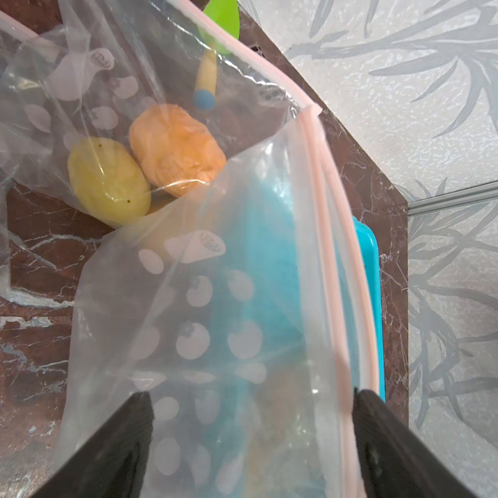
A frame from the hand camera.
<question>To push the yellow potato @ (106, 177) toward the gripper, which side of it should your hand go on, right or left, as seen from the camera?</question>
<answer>left</answer>
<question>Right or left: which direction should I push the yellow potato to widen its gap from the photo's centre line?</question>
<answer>left</answer>
